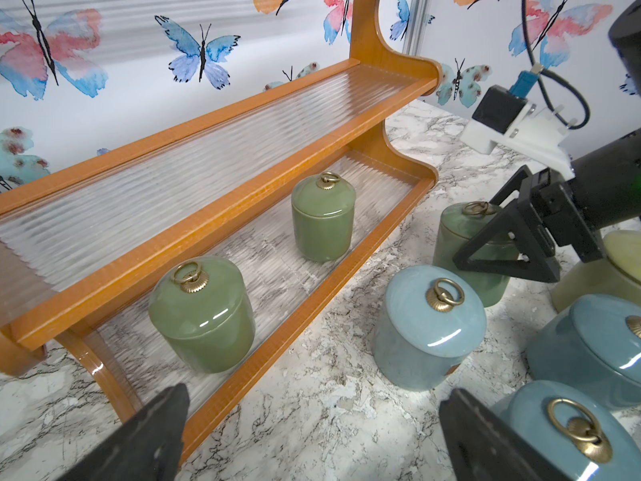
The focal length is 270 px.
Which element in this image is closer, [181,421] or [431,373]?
[181,421]

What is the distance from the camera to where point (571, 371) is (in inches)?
9.18

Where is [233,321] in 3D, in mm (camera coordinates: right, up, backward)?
(-70, -61, -213)

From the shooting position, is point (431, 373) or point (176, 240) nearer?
point (176, 240)

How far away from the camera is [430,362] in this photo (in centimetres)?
20.8

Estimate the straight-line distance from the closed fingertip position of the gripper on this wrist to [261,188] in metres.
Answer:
0.14

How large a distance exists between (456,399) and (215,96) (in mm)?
597

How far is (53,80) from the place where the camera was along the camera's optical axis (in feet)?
1.25

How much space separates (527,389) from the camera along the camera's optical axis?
189 millimetres

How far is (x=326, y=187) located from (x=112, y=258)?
0.20 metres

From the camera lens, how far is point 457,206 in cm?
29.9

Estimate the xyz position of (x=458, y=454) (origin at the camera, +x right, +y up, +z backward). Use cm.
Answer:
(4.3, -6.3, -8.5)

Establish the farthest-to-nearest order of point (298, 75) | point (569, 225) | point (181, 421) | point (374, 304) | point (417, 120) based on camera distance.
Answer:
1. point (417, 120)
2. point (298, 75)
3. point (374, 304)
4. point (569, 225)
5. point (181, 421)

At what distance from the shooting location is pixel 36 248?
0.17 meters

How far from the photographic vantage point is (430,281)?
0.23 meters

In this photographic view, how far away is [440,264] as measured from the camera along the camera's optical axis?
305 mm

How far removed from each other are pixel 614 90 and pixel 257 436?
2.648 feet

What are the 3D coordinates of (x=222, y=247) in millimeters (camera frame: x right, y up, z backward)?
(-136, -10, -369)

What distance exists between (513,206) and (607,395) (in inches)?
6.29

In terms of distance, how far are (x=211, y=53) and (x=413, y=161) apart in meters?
0.41

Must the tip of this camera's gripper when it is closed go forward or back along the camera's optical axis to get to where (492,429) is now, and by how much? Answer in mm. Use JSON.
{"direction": "back", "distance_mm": 20}

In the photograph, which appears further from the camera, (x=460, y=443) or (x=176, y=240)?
(x=176, y=240)

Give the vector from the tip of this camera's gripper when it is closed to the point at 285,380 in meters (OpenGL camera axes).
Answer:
(-0.031, -0.076, -0.165)

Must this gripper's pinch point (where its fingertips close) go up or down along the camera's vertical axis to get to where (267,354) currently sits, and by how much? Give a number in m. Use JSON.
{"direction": "down", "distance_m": 0.050}

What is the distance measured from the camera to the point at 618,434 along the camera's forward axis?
0.17 metres

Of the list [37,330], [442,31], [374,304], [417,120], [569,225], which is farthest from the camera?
[442,31]

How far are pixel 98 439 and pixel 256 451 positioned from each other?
0.14 meters
